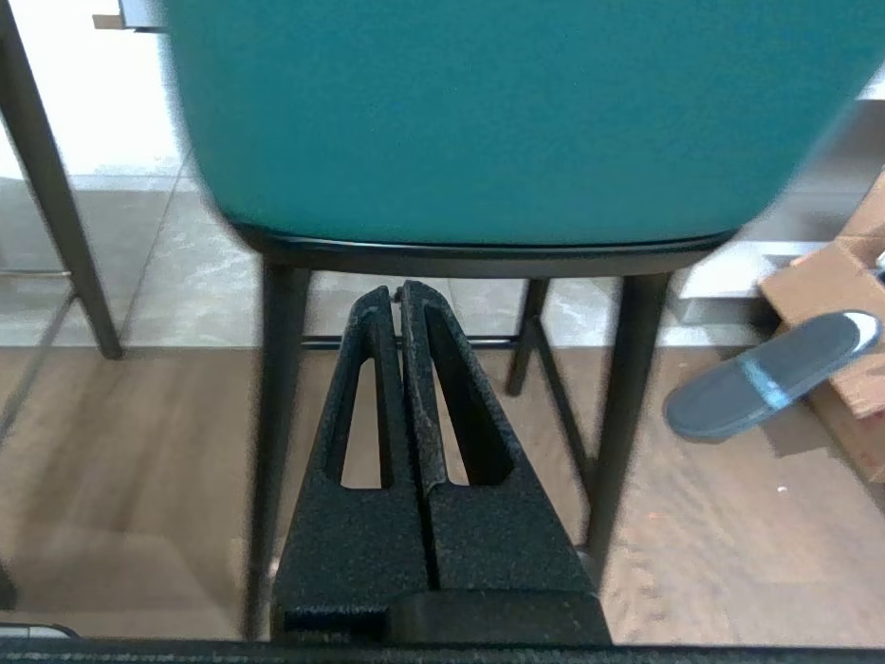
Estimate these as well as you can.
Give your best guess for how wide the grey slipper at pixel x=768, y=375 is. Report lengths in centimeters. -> 9.9 centimeters.
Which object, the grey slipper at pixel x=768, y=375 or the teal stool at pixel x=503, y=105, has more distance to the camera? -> The grey slipper.
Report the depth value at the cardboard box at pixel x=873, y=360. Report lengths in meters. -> 0.815 meters.
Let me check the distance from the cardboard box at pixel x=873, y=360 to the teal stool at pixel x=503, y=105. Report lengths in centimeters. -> 85.0 centimeters.
